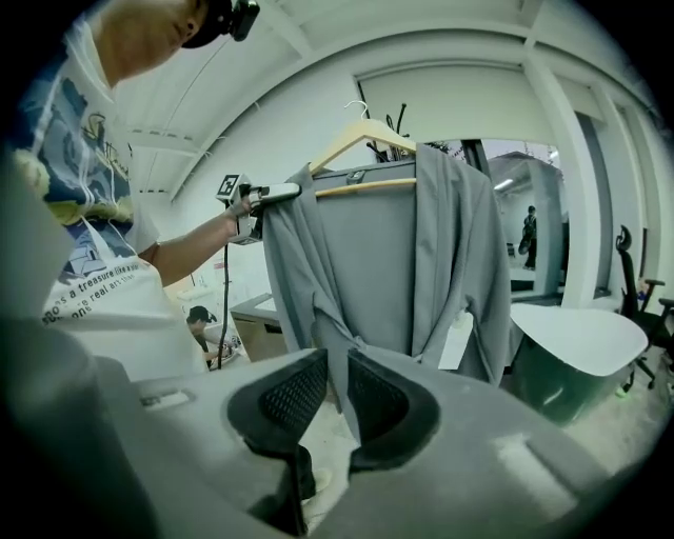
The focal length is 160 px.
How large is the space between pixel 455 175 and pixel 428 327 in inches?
11.59

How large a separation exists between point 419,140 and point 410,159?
3.321 ft

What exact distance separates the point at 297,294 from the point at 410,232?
0.255 m

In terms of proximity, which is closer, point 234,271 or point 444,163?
point 444,163

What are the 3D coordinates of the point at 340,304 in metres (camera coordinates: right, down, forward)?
(0.005, 0.074, 0.321)

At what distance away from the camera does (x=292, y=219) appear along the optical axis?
0.309 m

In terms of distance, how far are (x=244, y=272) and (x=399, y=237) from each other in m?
1.580

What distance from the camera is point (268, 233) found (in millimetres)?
321

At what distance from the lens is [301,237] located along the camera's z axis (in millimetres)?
308

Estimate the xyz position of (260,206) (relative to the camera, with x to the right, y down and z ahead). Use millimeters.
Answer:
(-162, -129, 300)

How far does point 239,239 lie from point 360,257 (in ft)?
0.821

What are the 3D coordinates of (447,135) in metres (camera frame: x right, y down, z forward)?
(0.746, -0.918, 0.771)

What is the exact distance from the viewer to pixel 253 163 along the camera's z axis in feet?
4.093

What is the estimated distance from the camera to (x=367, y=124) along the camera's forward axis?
0.799 feet

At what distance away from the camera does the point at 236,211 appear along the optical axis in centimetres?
27.6

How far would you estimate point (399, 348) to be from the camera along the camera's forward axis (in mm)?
307

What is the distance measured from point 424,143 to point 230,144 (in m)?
2.020

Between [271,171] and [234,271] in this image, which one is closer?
[271,171]

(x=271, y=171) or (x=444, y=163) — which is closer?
(x=444, y=163)

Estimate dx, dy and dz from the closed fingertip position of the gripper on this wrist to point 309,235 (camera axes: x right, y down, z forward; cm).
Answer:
(-5.1, -11.9, 19.9)

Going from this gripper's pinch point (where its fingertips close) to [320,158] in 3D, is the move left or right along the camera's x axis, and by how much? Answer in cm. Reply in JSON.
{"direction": "left", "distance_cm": 2.8}

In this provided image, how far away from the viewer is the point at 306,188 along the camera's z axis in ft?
0.974

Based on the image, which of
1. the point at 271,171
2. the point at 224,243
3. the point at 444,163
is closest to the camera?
the point at 444,163

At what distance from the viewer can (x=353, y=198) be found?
29.0 centimetres

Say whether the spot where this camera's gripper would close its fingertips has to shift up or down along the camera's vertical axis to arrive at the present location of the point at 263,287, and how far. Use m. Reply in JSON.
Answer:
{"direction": "down", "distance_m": 0.126}

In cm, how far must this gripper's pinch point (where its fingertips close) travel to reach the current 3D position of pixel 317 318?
22.5

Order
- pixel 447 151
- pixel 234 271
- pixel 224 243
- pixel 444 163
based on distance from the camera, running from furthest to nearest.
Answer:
1. pixel 234 271
2. pixel 447 151
3. pixel 224 243
4. pixel 444 163
